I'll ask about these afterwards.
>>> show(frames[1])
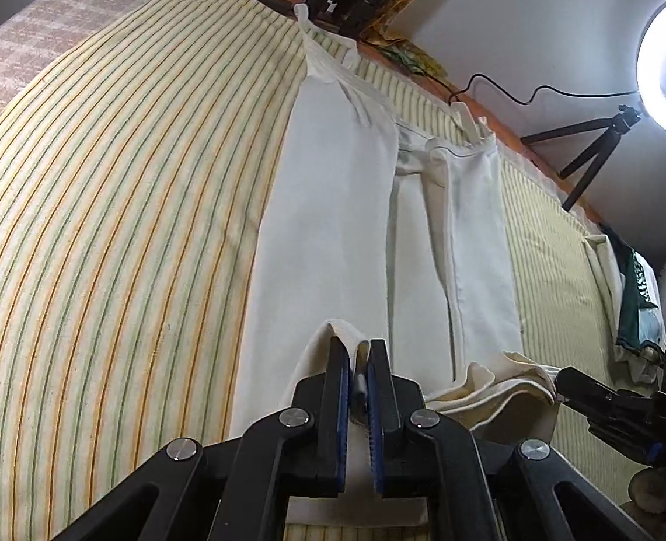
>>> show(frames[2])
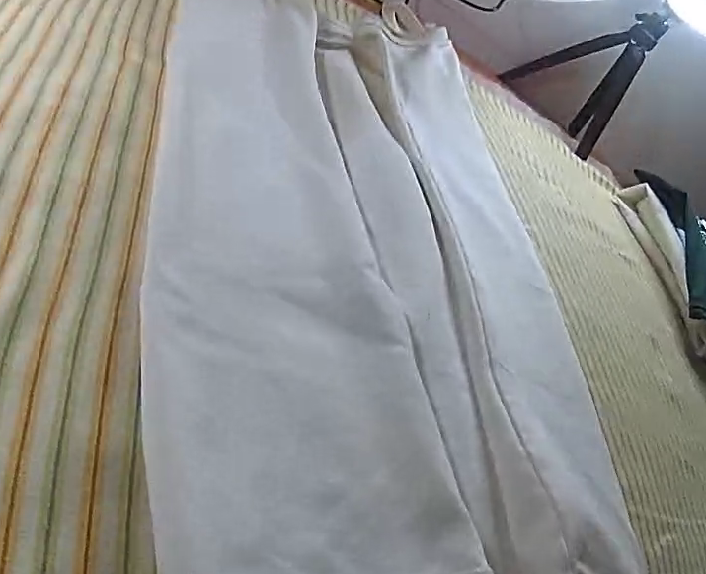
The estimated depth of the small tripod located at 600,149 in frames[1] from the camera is 419mm.
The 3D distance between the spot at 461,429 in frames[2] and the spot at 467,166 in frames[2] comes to 205mm.
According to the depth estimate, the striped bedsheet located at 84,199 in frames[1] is 149mm from the camera.
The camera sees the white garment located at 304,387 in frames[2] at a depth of 166mm.
